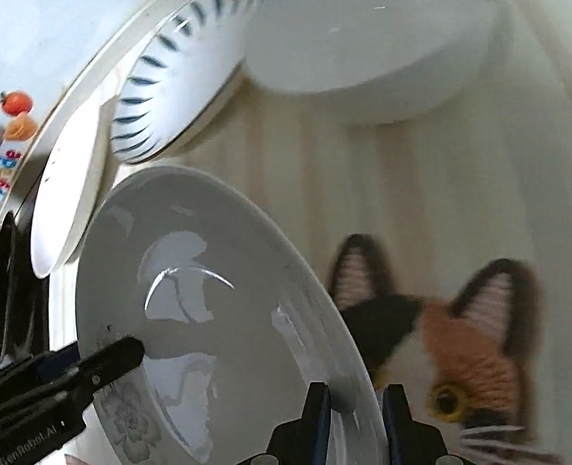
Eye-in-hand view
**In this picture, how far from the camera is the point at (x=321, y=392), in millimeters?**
97

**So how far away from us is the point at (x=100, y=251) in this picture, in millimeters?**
173

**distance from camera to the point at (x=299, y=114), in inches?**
8.5

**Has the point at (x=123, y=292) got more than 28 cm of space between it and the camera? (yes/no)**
no

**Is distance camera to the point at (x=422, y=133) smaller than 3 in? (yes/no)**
no

